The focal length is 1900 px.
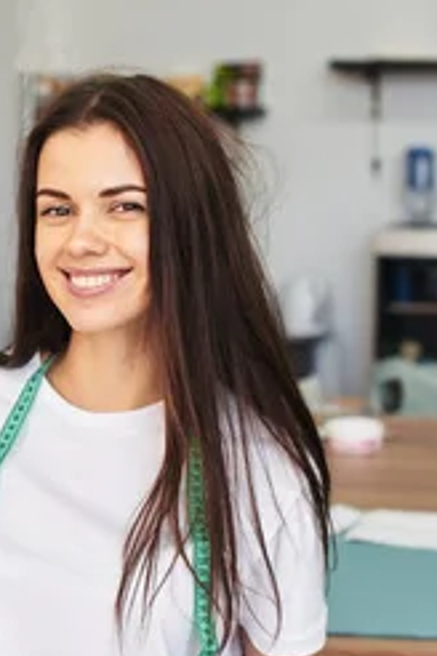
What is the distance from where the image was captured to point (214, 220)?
5.51 feet

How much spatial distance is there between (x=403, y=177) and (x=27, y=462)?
4.95 meters

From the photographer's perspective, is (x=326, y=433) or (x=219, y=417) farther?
(x=326, y=433)

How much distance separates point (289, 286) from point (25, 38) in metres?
1.25

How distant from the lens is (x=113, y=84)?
1692 mm

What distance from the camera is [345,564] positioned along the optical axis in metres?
2.77

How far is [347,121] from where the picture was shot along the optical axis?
6572 mm

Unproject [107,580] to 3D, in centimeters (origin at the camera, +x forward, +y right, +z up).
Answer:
(164, -10, -22)

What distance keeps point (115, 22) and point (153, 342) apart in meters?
5.17

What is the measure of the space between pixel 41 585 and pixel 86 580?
4 centimetres

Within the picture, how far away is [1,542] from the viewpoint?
5.42 feet

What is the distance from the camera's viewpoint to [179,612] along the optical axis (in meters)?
1.64

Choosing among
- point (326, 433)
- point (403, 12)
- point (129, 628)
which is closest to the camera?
point (129, 628)

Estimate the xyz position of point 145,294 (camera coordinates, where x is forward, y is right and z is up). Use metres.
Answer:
(1.67, -0.06, 0.03)

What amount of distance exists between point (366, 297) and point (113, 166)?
5.00 m

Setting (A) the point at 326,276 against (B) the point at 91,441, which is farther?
(A) the point at 326,276

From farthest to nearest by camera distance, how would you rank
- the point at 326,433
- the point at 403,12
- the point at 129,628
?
the point at 403,12 → the point at 326,433 → the point at 129,628

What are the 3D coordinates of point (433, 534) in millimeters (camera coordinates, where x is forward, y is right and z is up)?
(2924, 326, -314)

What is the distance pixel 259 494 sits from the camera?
1681mm

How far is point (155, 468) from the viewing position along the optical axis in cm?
168

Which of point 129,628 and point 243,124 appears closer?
point 129,628

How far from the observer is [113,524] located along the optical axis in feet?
5.44

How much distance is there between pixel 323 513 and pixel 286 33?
5023mm
